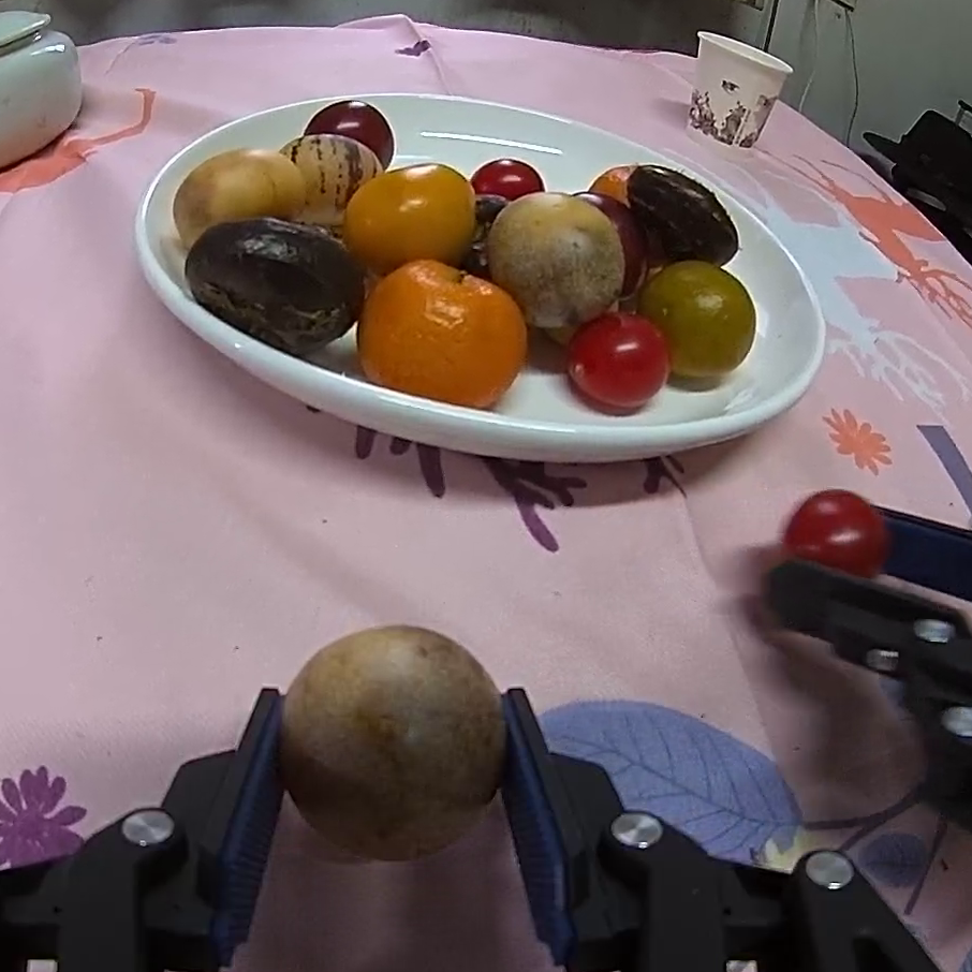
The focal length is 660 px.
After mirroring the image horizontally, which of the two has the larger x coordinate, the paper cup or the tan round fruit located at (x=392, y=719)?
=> the tan round fruit
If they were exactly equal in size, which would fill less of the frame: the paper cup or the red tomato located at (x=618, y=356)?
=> the paper cup
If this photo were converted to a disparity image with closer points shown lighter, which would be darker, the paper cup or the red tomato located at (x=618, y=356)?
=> the paper cup
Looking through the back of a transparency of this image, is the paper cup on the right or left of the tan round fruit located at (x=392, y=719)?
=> left
